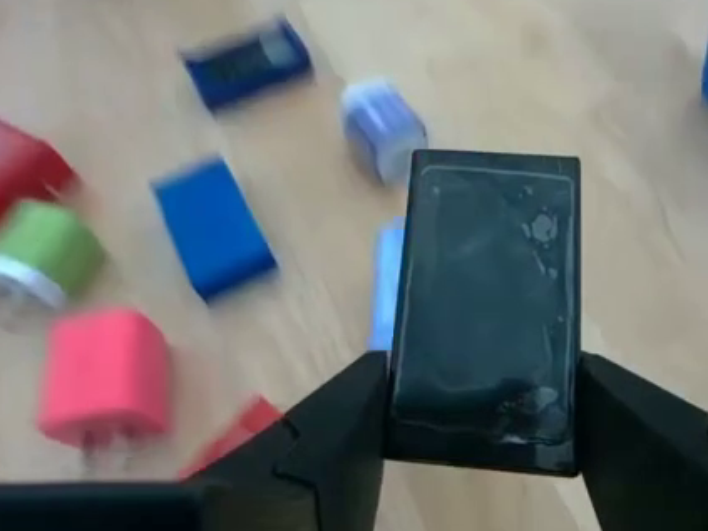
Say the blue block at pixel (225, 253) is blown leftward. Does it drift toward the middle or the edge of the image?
the edge

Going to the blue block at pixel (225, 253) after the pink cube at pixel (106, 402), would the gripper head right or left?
right

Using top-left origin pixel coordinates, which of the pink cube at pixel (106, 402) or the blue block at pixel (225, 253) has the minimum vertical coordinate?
the blue block

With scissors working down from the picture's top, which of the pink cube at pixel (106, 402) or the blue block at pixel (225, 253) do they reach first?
the blue block

